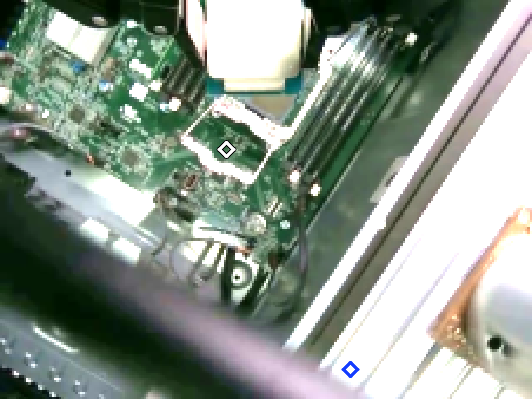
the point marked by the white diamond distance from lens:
11.3 inches
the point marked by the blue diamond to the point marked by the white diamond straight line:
9.8 inches
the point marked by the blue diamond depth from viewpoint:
12.9 inches
